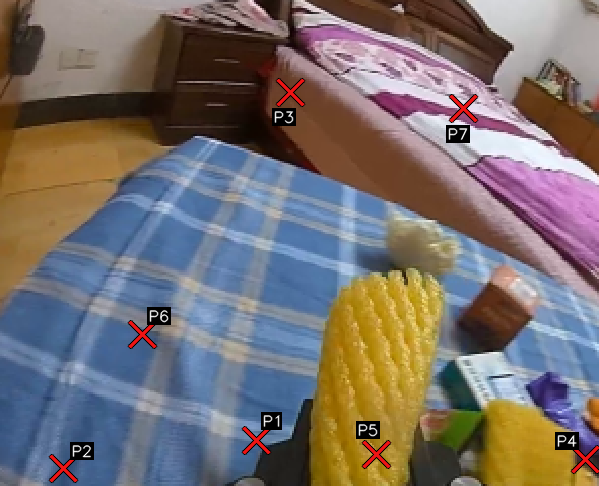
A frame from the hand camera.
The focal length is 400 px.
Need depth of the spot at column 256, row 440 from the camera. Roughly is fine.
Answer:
About 178 millimeters
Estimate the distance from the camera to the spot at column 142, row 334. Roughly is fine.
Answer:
About 207 millimeters
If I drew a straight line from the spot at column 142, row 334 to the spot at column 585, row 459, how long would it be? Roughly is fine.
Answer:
About 325 millimeters
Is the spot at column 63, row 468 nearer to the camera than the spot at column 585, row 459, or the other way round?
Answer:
The spot at column 63, row 468
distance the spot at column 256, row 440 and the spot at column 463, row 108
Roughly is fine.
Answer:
About 1715 millimeters
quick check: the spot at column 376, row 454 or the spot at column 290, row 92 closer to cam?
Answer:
The spot at column 376, row 454
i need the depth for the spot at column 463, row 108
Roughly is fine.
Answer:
About 1572 millimeters
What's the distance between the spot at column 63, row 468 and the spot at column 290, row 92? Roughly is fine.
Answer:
About 1500 millimeters
